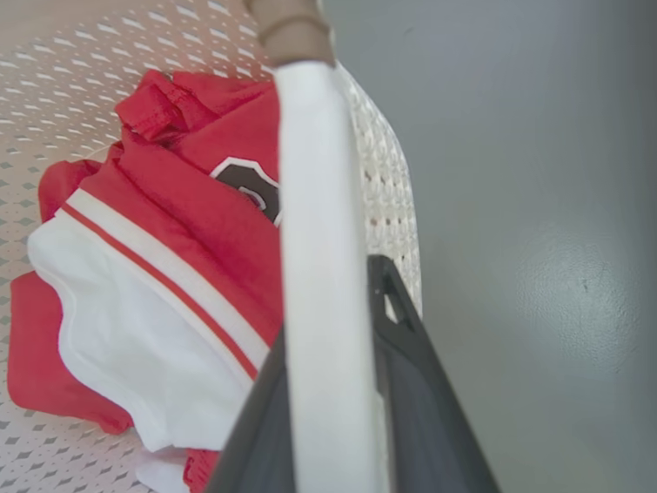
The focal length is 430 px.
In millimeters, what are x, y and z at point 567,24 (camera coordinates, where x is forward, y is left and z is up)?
(202, -119, 110)

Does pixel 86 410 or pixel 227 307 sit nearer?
pixel 227 307

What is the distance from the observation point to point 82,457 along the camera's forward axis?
8.58 inches

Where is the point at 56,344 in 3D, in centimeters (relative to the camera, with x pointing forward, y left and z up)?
(20.9, 13.4, -4.9)

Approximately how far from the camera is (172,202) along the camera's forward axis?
174 millimetres

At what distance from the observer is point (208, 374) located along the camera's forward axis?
16.0cm

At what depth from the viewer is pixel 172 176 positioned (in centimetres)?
17.5

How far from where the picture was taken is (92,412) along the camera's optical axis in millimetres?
220

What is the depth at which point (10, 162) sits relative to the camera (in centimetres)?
22.4

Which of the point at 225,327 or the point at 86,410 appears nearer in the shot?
the point at 225,327

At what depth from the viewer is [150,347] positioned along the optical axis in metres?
0.165

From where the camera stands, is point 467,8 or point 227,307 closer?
point 227,307

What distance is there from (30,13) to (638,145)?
0.269m

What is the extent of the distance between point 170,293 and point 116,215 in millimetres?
42

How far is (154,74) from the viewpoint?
17.7 centimetres

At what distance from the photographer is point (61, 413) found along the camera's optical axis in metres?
0.224

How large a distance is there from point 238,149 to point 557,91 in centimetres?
15.7

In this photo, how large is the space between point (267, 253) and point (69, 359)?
112mm

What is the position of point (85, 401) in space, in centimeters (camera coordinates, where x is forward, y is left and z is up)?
(21.7, 12.4, -7.9)

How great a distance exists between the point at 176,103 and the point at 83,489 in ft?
0.620

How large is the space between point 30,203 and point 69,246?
0.272 feet
